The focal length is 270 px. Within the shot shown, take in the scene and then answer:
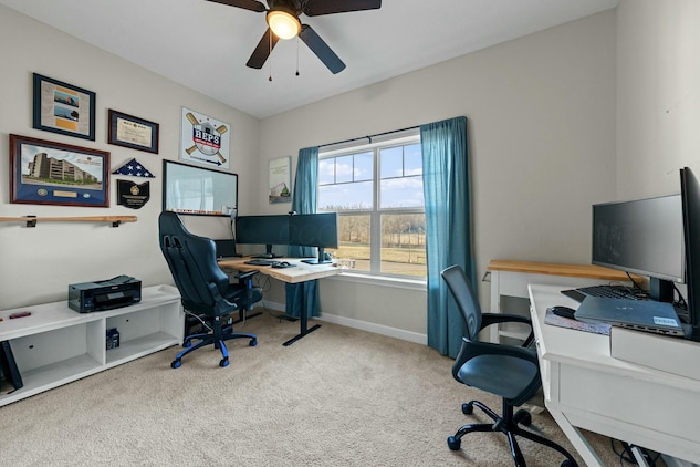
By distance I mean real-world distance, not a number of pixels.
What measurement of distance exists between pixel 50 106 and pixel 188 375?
7.83 ft

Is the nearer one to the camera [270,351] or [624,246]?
[624,246]

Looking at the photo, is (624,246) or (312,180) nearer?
(624,246)

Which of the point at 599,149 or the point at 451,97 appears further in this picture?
the point at 451,97

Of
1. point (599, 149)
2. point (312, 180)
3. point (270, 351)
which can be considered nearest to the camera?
point (599, 149)

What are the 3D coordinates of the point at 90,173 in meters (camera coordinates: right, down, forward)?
(-2.28, -0.53, 2.35)

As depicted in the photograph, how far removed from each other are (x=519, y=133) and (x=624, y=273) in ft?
4.10

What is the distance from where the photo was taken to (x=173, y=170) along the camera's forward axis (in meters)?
2.95

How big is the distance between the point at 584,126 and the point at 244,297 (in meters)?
3.07

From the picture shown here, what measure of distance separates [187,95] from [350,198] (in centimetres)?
219

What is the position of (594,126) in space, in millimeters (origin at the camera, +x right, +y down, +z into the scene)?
(1791, -782, 1980)

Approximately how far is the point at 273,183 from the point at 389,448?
3.21 meters

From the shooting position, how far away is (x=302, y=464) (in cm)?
130

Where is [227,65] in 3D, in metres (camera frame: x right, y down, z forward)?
(-1.22, -1.66, 2.66)

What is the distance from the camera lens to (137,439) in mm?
1432

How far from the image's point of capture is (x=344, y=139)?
3.12m

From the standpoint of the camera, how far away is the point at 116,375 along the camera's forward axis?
2032 mm

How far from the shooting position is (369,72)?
8.98 feet

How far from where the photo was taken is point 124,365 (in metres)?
2.17

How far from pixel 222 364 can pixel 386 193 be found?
7.30 ft

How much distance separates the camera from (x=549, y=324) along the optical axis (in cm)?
106

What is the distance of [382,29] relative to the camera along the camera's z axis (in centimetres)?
215

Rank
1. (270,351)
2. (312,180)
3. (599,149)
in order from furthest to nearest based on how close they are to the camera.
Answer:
(312,180)
(270,351)
(599,149)
